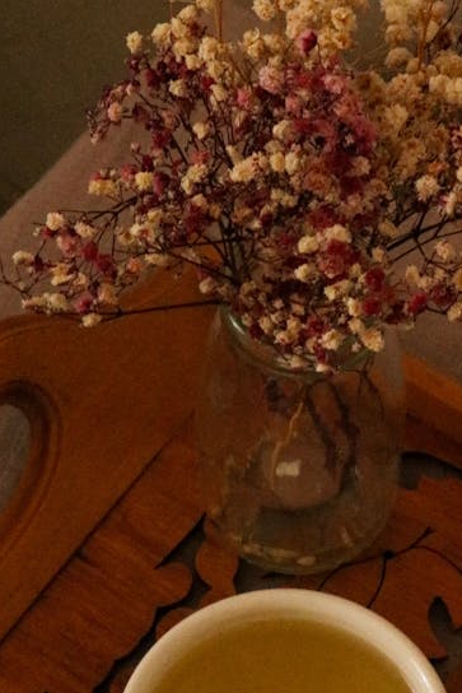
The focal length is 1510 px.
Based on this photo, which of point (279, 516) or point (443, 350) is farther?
point (443, 350)

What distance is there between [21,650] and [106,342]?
148mm

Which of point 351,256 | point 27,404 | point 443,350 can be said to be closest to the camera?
point 351,256

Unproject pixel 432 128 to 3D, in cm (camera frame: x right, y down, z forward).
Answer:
(7, -8, 55)

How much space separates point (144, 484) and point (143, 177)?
0.79ft

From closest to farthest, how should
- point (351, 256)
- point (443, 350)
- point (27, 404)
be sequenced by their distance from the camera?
point (351, 256)
point (27, 404)
point (443, 350)

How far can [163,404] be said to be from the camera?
75cm

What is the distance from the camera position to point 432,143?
0.54 meters

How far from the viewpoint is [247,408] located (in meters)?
0.67

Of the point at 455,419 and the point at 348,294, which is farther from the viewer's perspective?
the point at 455,419

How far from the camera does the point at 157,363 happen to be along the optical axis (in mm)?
742

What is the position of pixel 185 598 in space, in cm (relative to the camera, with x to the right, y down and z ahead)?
(-2, 12, 71)

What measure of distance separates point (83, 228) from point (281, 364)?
12 cm

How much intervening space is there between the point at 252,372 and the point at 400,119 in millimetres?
163

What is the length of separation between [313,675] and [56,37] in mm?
818

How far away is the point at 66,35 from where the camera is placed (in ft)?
4.20

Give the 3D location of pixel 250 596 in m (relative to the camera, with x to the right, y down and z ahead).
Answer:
(0.01, 0.10, 0.60)

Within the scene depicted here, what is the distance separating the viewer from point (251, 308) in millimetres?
586

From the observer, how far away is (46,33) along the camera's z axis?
4.24ft

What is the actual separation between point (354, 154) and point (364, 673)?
0.69 feet

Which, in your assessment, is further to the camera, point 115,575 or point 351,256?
point 115,575

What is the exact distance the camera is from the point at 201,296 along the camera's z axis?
739 mm

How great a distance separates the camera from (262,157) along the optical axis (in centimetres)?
52
